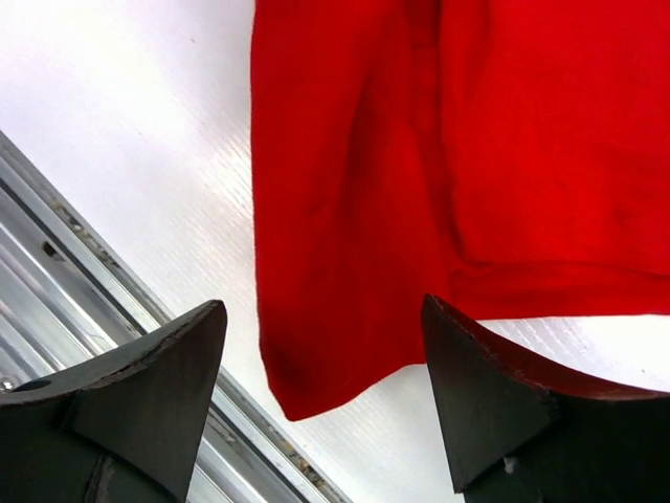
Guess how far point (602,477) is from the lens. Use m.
0.055 meters.
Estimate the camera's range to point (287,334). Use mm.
166 millimeters.
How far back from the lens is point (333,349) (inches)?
6.9 inches.
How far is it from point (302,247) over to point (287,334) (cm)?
3.6 centimeters.
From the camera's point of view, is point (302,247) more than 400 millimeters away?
No.
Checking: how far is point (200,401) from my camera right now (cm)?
12.3 centimeters.
